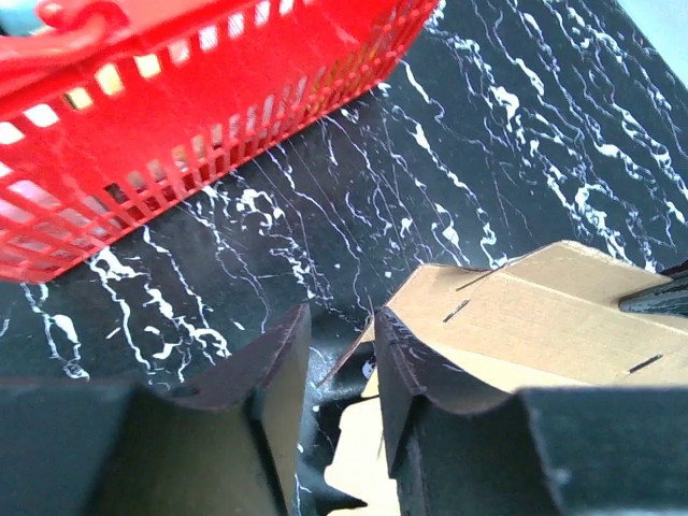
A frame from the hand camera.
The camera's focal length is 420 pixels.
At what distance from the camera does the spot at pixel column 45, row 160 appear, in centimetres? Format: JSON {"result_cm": 19.4}
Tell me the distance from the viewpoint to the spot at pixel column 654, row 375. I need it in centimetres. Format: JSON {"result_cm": 34.9}
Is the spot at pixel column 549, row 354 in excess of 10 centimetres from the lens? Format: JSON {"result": true}
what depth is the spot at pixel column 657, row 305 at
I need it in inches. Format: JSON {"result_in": 9.5}
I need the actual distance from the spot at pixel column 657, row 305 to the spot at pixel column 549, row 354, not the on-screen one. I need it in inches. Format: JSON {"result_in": 4.0}
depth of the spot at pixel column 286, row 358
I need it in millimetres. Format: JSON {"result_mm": 100}
